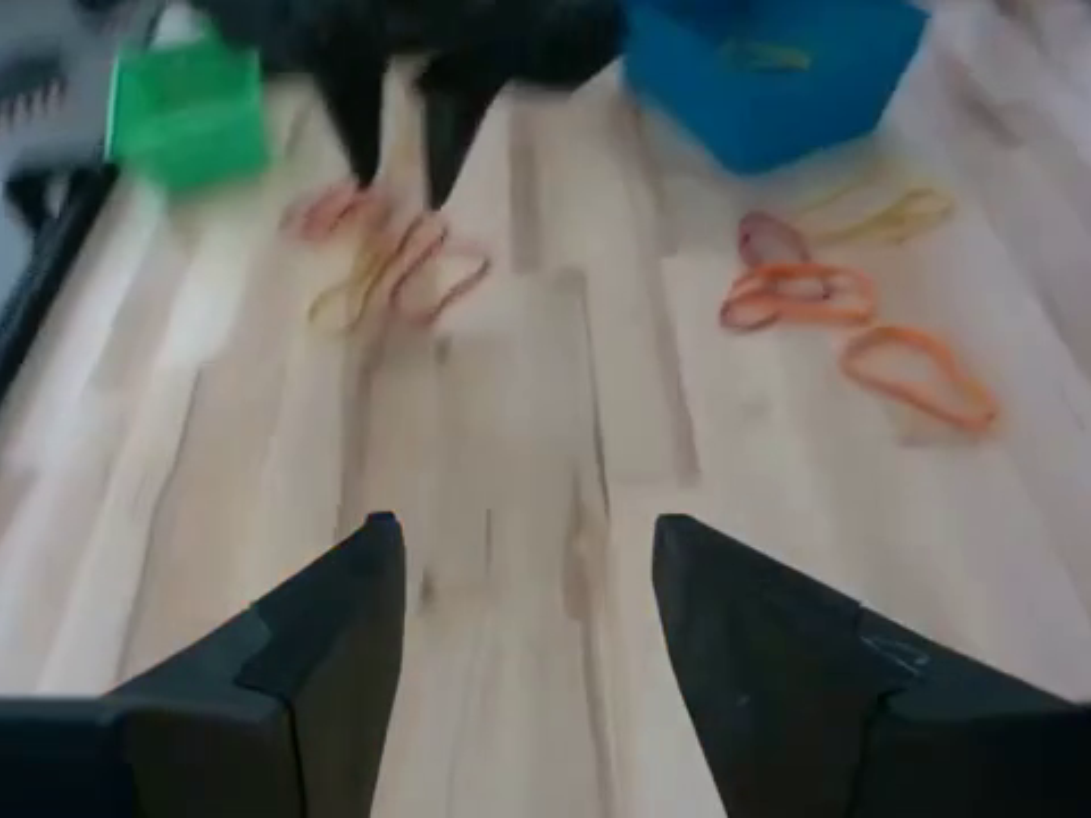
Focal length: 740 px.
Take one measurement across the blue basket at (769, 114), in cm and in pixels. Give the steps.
Physical span ≈ 16.6 cm
Edge pixels: (633, 86), (894, 86)
Apparent span = 894 - 633 = 261 px
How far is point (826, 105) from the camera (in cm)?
42.9
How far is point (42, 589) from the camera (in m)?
0.364
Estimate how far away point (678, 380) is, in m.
0.373
